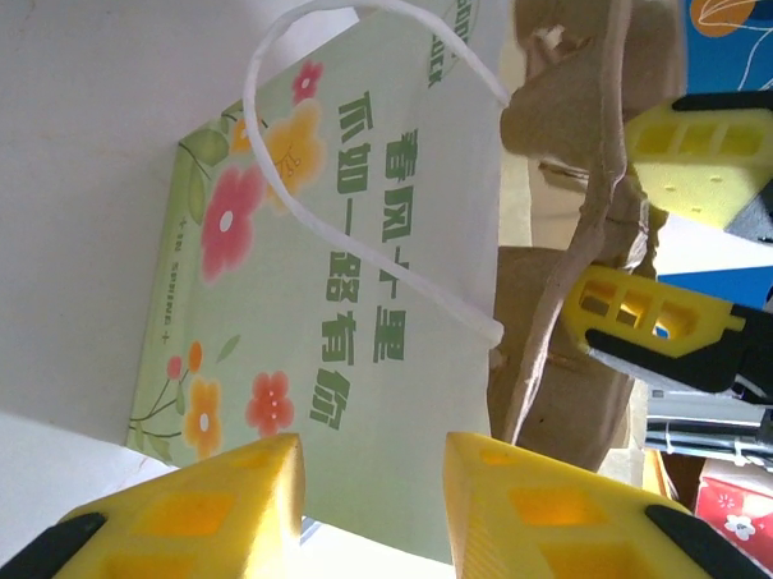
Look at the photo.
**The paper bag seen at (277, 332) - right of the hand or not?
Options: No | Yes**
No

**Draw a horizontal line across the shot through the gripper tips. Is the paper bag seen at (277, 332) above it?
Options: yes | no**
yes

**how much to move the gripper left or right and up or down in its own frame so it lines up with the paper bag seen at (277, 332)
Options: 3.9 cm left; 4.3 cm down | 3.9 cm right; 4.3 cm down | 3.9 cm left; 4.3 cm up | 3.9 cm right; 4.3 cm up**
3.9 cm left; 4.3 cm down

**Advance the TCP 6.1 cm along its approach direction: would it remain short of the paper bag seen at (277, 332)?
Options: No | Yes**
Yes

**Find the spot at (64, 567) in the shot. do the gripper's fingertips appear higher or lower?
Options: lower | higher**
higher

